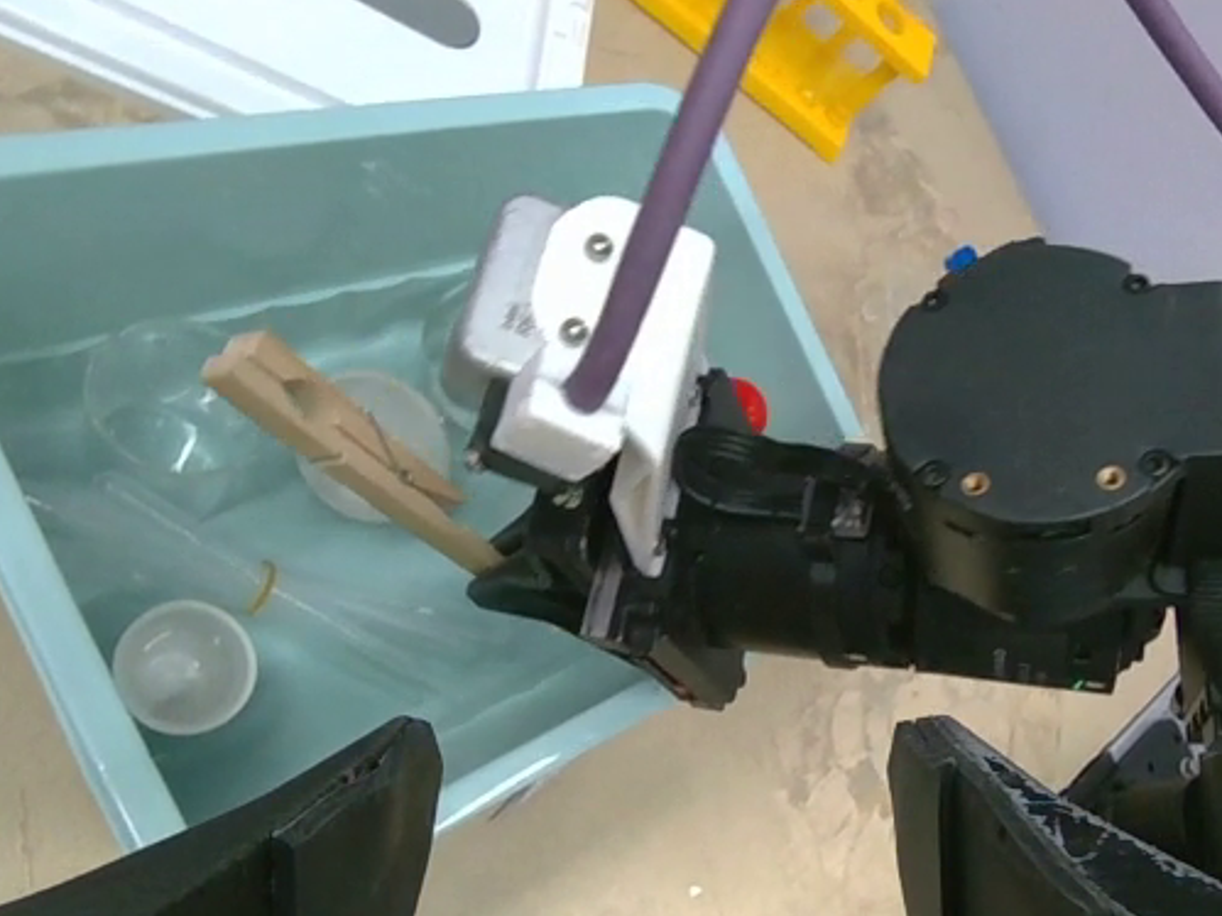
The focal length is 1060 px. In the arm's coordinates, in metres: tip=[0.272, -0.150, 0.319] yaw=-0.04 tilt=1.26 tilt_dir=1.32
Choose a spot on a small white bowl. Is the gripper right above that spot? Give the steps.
Small white bowl: at (187, 650)
Spot straight below the gripper: (245, 878)
Offset right in the image ≈ -0.038 m
Offset up in the image ≈ 0.072 m
Image right, in the arm's axes = (cos(yaw), sin(yaw)) = (cos(-0.04), sin(-0.04)) = (0.999, -0.040)
Image up, in the arm's axes = (-sin(yaw), cos(yaw)) = (0.040, 0.999)
Move = offset right · image right + offset up · image up = -0.038 · (0.999, -0.040) + 0.072 · (0.040, 0.999) = (-0.035, 0.073) m
Goal = tip + move = (0.272, -0.150) + (-0.035, 0.073) = (0.237, -0.077) m
Distance to move = √((-0.035)² + 0.073²) = 0.081 m
Lined up (within 0.02 m)? 0.081 ≥ 0.02, so no
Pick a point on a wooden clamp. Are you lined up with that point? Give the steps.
Wooden clamp: at (295, 405)
Spot straight below the gripper: (245, 878)
Offset right in the image ≈ -0.036 m (measured parallel to the ground, though from here the point appears right of the landing spot)
Offset up in the image ≈ 0.109 m
Image right, in the arm's axes = (cos(yaw), sin(yaw)) = (cos(-0.04), sin(-0.04)) = (0.999, -0.040)
Image up, in the arm's axes = (-sin(yaw), cos(yaw)) = (0.040, 0.999)
Move = offset right · image right + offset up · image up = -0.036 · (0.999, -0.040) + 0.109 · (0.040, 0.999) = (-0.032, 0.110) m
Goal = tip + move = (0.272, -0.150) + (-0.032, 0.110) = (0.240, -0.040) m
Distance to move = √((-0.032)² + 0.110²) = 0.115 m
Lined up (within 0.02 m)? 0.115 ≥ 0.02, so no
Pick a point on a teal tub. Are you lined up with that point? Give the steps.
Teal tub: at (295, 224)
Spot straight below the gripper: (245, 878)
Offset right in the image ≈ -0.038 m (measured parallel to the ground, though from here the point appears right of the landing spot)
Offset up in the image ≈ 0.207 m
Image right, in the arm's axes = (cos(yaw), sin(yaw)) = (cos(-0.04), sin(-0.04)) = (0.999, -0.040)
Image up, in the arm's axes = (-sin(yaw), cos(yaw)) = (0.040, 0.999)
Move = offset right · image right + offset up · image up = -0.038 · (0.999, -0.040) + 0.207 · (0.040, 0.999) = (-0.030, 0.208) m
Goal = tip + move = (0.272, -0.150) + (-0.030, 0.208) = (0.242, 0.058) m
Distance to move = √((-0.030)² + 0.208²) = 0.210 m
Lined up (within 0.02 m)? 0.210 ≥ 0.02, so no
